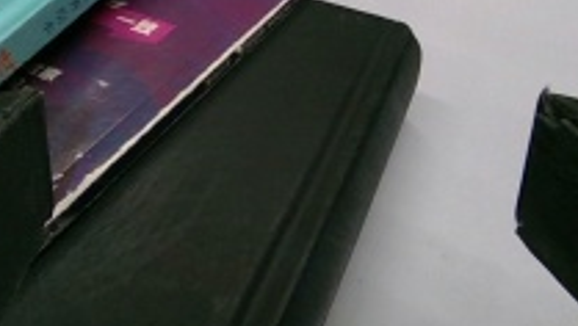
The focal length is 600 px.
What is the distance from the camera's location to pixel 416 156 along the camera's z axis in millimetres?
209

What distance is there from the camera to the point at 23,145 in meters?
0.083

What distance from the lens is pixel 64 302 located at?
4.93 inches

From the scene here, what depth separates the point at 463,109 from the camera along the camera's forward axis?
22.5 cm

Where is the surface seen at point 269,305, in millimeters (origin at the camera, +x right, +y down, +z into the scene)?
(-4, 30, 130)

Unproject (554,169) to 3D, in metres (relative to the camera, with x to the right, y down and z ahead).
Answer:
(0.038, 0.001, 0.091)

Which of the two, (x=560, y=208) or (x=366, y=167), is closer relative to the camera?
(x=560, y=208)

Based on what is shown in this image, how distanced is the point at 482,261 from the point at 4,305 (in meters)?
0.141

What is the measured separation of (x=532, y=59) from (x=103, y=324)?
19.6 centimetres

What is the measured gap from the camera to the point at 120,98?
0.154m

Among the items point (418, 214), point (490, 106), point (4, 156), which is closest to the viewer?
point (4, 156)

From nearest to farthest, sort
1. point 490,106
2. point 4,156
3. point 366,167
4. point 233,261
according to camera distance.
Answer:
1. point 4,156
2. point 233,261
3. point 366,167
4. point 490,106

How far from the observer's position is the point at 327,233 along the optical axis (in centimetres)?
14.6

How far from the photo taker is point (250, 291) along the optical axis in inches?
5.14

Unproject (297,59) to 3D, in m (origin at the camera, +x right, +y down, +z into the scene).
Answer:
(0.002, -0.031, 0.179)

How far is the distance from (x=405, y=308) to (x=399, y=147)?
0.194 feet

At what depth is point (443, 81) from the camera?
0.766 feet

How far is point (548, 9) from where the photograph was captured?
10.57 inches

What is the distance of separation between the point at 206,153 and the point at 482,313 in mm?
87

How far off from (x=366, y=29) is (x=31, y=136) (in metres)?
0.128

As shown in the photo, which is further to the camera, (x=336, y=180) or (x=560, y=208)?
(x=336, y=180)

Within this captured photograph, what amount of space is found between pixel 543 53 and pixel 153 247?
18.5 centimetres
